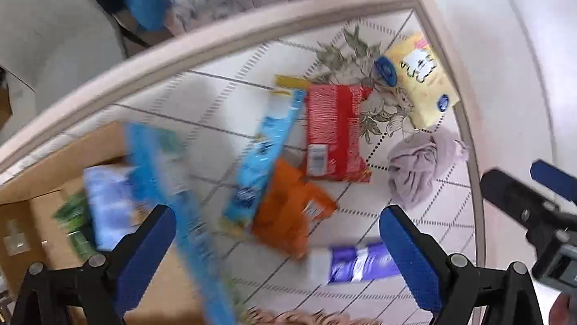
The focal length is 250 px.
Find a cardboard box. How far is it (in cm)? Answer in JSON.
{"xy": [184, 324], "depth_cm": 23.8}
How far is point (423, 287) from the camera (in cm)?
6.4
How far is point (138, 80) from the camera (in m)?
0.262
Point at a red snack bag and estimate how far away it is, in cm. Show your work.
Position in the image: (332, 130)
Endpoints: (338, 180), (340, 85)
Apparent size = sqrt((340 - 338)**2 + (180 - 85)**2) = 95 px
Physical size ~ 9.4 cm
Depth = focal length * physical size / apparent size = 250 * 9.4 / 95 = 24.7 cm
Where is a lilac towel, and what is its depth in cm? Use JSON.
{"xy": [419, 160], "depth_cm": 23.8}
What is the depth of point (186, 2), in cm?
68.5
